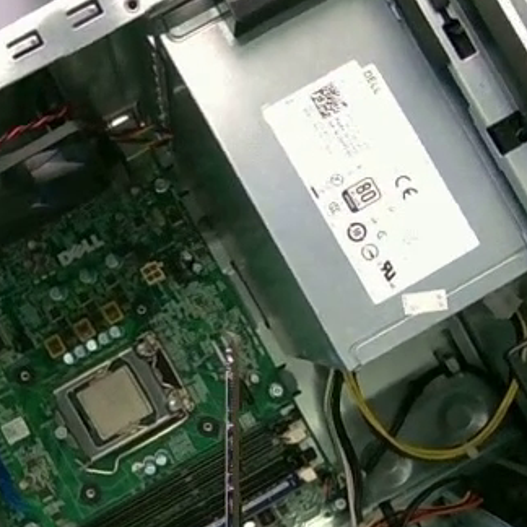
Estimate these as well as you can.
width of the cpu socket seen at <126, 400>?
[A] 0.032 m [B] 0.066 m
B
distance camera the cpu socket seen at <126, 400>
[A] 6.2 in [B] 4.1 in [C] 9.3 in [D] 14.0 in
D
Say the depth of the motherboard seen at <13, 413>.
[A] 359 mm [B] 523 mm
A
